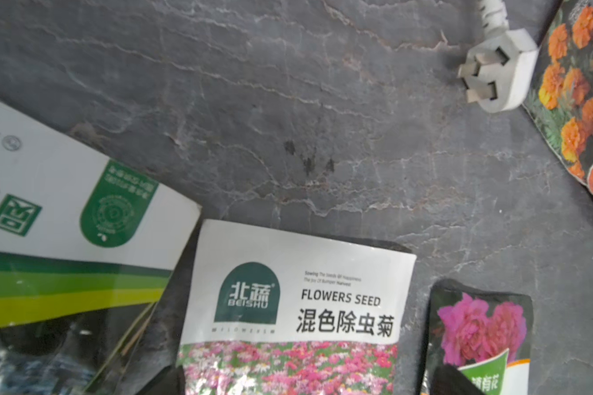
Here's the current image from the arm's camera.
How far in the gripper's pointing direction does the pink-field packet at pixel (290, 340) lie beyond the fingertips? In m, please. Around 0.027 m forward.
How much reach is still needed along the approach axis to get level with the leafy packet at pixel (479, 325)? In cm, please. The leafy packet at pixel (479, 325) is 6.6 cm ahead.
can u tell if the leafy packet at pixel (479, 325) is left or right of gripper Right!
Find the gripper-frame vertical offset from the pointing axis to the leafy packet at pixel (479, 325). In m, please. The gripper's vertical error to the leafy packet at pixel (479, 325), expressed in its own frame, is 0.053 m down.
